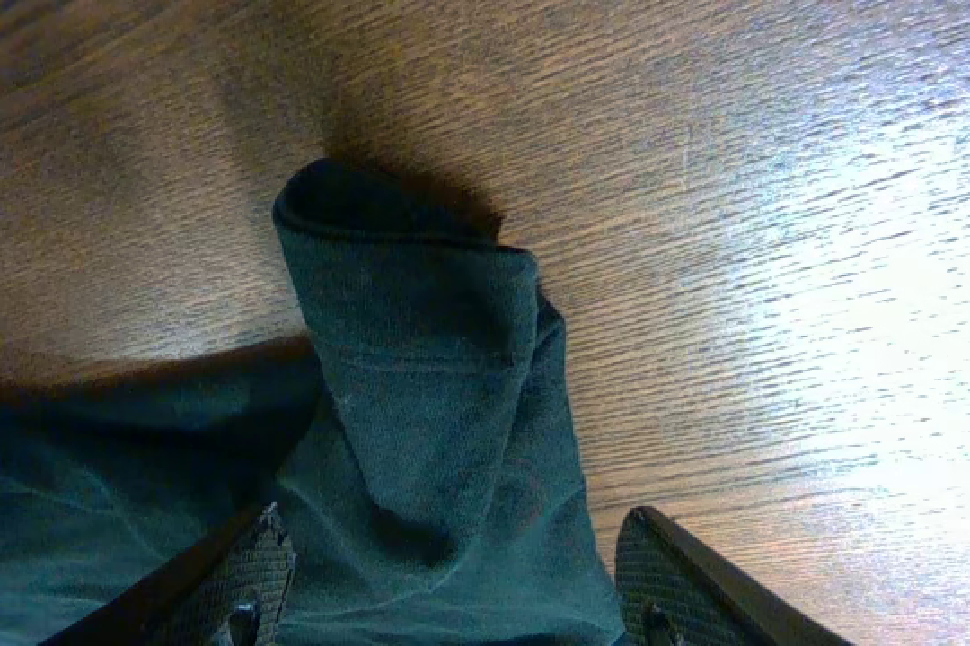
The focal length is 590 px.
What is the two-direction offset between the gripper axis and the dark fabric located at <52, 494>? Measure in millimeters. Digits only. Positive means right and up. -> -126, -53
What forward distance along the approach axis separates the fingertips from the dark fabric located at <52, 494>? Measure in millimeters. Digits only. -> 69
